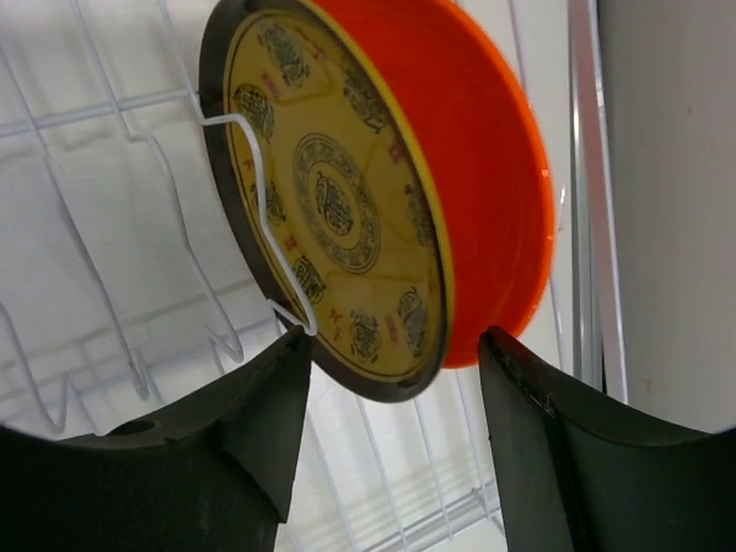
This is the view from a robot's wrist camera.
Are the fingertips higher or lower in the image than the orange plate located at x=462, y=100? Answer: lower
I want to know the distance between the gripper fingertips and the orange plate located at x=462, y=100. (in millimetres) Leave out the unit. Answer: 74
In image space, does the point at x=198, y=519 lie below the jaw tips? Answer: yes
